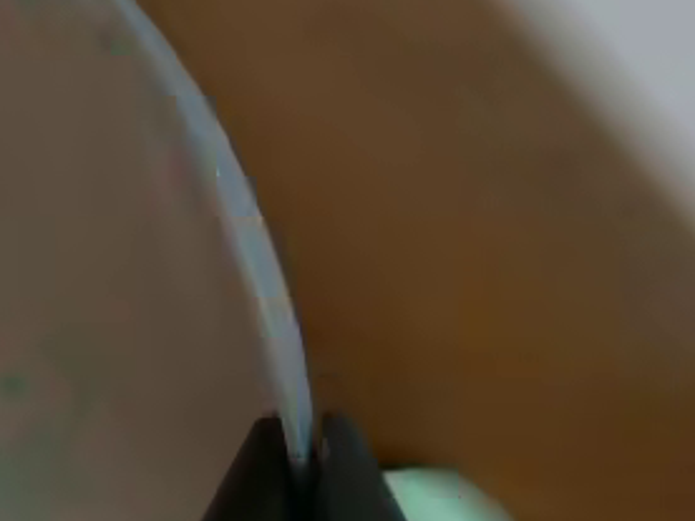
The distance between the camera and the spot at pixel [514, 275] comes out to 47.1 centimeters.
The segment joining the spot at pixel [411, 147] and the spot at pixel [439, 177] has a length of 2.5 centimeters.
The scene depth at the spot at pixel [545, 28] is 51.9 centimeters.
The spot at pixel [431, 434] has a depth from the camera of 41.5 centimeters.
